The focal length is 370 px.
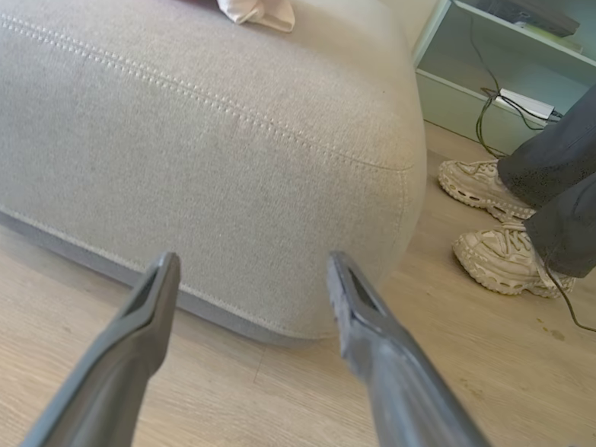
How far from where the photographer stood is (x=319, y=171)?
0.323 m

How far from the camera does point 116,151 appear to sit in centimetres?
33.8

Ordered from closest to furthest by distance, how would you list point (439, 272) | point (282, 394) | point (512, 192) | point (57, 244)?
point (57, 244)
point (282, 394)
point (439, 272)
point (512, 192)

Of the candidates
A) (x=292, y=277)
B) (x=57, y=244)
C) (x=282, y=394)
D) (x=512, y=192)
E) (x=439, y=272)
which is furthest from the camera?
(x=512, y=192)

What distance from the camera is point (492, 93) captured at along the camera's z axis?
1344 millimetres

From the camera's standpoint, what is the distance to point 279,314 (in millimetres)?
417

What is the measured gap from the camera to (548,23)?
1.179 m

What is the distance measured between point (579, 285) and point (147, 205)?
3.470 ft

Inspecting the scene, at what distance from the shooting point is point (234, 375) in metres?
0.502

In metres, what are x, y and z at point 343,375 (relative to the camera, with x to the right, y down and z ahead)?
(0.066, 0.225, 0.563)

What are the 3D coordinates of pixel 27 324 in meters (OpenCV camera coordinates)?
(-0.346, 0.130, 0.446)

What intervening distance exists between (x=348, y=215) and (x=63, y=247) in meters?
0.359

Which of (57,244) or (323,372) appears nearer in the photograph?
(57,244)

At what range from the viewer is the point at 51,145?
0.346m

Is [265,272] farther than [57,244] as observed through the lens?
No

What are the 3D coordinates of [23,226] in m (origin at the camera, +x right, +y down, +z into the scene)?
(-0.346, 0.004, 0.438)

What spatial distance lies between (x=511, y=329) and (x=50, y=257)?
33.17 inches

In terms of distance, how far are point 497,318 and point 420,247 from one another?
0.665 feet

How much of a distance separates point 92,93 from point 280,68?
174 mm

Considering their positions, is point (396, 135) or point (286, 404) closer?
point (396, 135)

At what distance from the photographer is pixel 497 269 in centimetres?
80.5

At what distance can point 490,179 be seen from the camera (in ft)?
3.372

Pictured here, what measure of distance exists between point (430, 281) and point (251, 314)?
1.599ft
